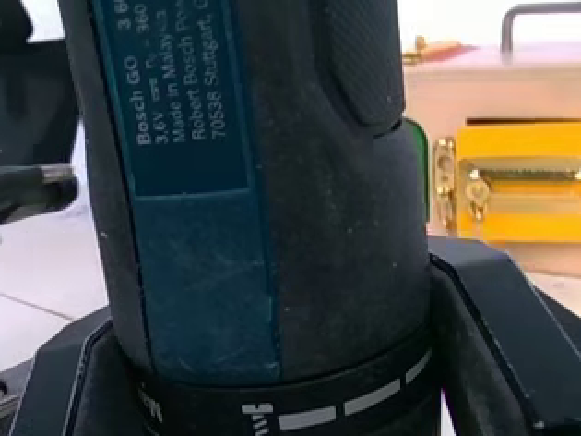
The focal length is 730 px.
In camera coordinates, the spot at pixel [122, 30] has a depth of 7 centimetres.
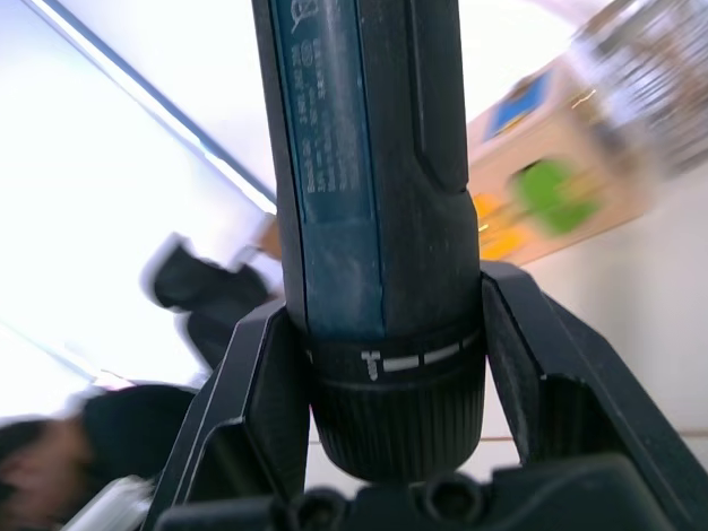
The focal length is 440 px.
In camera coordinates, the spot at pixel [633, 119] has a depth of 32 centimetres.
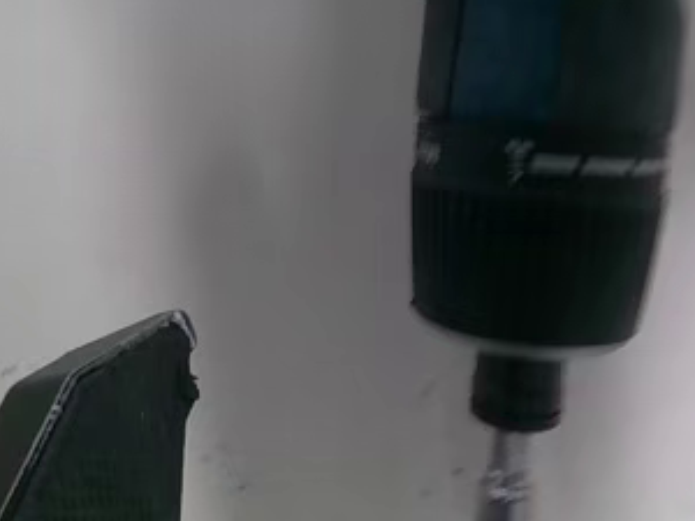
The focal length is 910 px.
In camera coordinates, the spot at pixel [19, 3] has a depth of 18 centimetres.
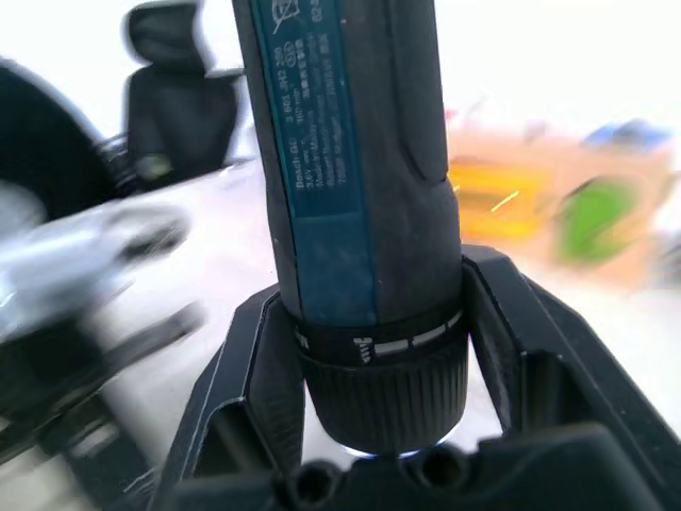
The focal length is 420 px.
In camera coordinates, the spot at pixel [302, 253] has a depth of 7 centimetres.
